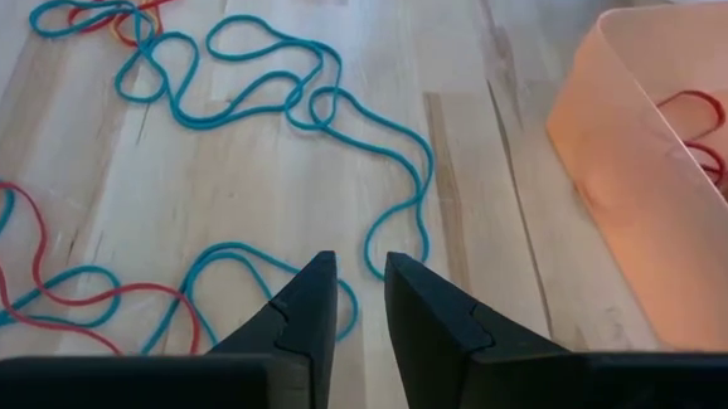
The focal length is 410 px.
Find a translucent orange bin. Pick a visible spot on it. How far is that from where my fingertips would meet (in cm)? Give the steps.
Where the fingertips would meet: pixel (368, 272), depth ≈ 10.9 cm
Translucent orange bin: pixel (656, 49), depth ≈ 22.5 cm
Ahead = object depth - fingertip depth = 22.5 - 10.9 = 11.6 cm
Right of the fingertips ≈ 17.1 cm
Down from the fingertips ≈ -10.3 cm
Distance = √(ahead² + right² + down²) = √(11.6² + 17.1² + (-10.3)²) = 23.1 cm
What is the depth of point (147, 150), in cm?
22.6
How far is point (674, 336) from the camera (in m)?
0.183
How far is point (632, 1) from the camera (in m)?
0.311
